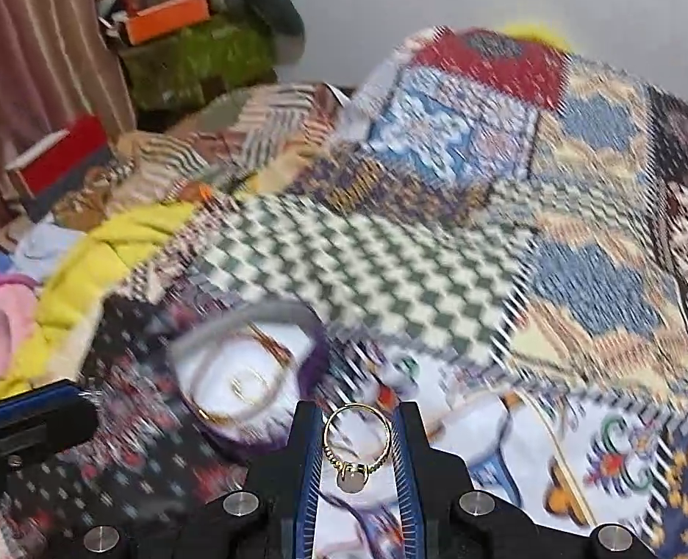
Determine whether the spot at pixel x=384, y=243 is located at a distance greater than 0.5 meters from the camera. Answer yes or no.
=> No
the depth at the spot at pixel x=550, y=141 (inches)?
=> About 21.7 inches
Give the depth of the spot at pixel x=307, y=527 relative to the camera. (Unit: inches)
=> About 3.0 inches
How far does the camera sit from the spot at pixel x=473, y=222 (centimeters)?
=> About 43.1 centimeters
